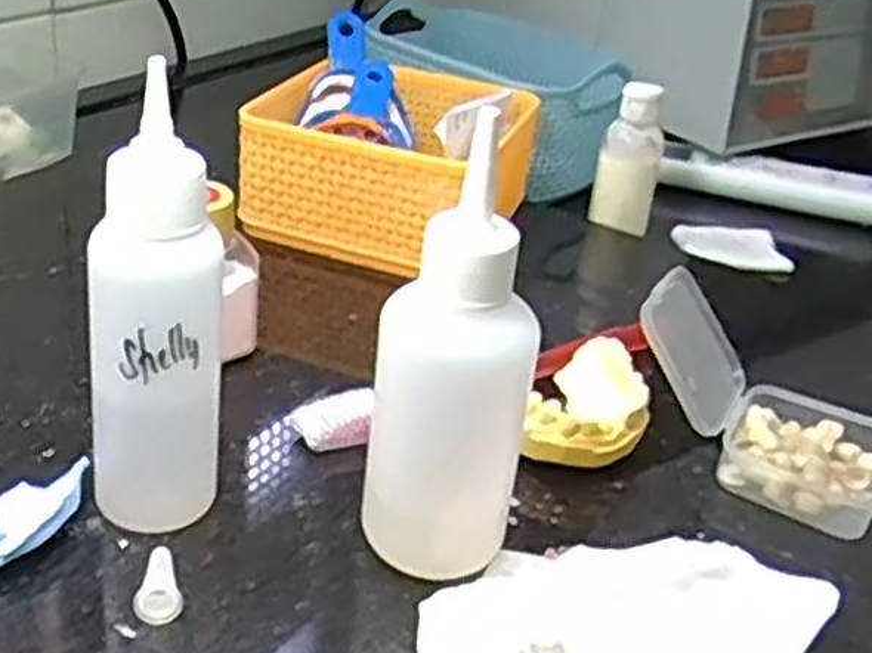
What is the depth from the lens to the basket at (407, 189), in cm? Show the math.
Opposite edges: (237, 168), (531, 168)
Physical span parallel to the image plane: about 15.9 cm
Span in pixels = 531 - 237 = 294 px
Focal length: about 1020 px
Depth = focal length * physical span / span in pixels = 1020 * 15.9 / 294 = 55.2 cm
